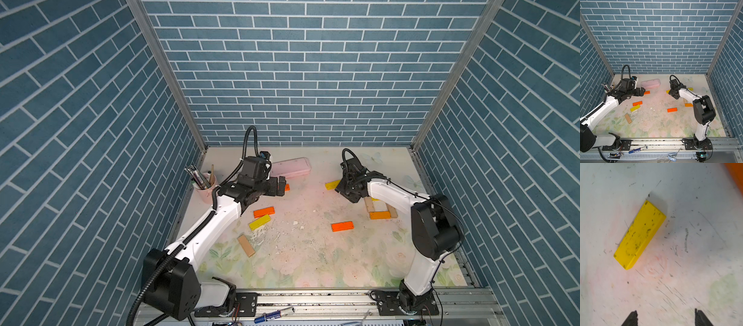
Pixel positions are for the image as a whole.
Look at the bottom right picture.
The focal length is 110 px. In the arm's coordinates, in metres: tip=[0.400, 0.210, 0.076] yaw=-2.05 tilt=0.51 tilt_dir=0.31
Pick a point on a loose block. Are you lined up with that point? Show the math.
Loose block: pixel (640, 234)
Spot straight below the gripper: (681, 285)
Error right in the picture ≈ -0.053 m
Error up in the picture ≈ 0.064 m
Picture right, in the arm's axes = (cos(yaw), sin(yaw)) = (cos(-2.05), sin(-2.05)) = (-0.461, -0.887)
Picture up, in the arm's axes = (-sin(yaw), cos(yaw)) = (0.887, -0.461)
Move = error right × picture right + error up × picture up = -0.053 × (-0.461, -0.887) + 0.064 × (0.887, -0.461) = (0.081, 0.018) m
New position = tip + move = (0.400, 0.210) + (0.081, 0.018) = (0.481, 0.228) m
Distance to move = √(0.081² + 0.018²) = 0.083 m
Lined up (within 0.02 m)? 0.083 ≥ 0.02, so no
